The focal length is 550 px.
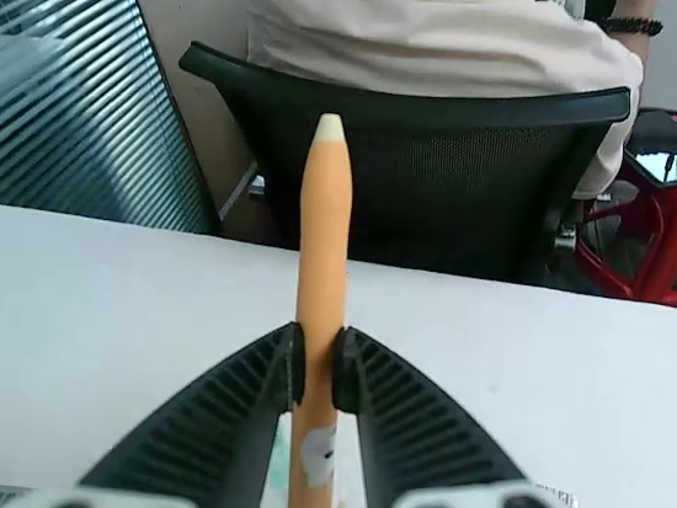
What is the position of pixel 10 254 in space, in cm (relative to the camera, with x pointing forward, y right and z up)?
(60.6, -35.5, 0.0)

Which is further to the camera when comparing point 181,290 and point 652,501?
point 181,290

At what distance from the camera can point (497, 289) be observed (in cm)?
55.0

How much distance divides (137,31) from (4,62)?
11.73 inches

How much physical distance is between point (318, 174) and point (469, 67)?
0.44 meters

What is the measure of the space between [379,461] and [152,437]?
3.7 centimetres

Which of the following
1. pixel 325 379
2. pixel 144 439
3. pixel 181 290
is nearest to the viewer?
pixel 144 439

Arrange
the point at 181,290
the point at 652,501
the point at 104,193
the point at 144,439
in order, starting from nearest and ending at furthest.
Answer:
1. the point at 144,439
2. the point at 652,501
3. the point at 181,290
4. the point at 104,193

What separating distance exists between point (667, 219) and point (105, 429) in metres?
1.12

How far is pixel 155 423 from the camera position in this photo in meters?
0.09

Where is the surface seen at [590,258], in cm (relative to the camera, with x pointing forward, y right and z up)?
(133.3, 60.4, -1.2)

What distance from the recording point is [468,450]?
3.59 inches

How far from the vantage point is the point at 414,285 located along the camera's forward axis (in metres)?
0.56

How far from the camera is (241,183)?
4.953 feet

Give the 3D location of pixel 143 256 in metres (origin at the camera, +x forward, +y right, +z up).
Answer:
(0.594, -0.208, -0.003)

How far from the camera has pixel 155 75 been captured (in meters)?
1.15

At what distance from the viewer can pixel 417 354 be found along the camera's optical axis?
1.631ft

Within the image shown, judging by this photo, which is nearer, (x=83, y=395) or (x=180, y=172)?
(x=83, y=395)

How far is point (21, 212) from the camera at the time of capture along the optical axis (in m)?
0.65

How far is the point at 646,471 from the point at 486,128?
0.32m

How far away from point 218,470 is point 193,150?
1.31 metres

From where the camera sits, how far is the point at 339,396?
127 millimetres

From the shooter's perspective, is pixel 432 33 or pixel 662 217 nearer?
pixel 432 33
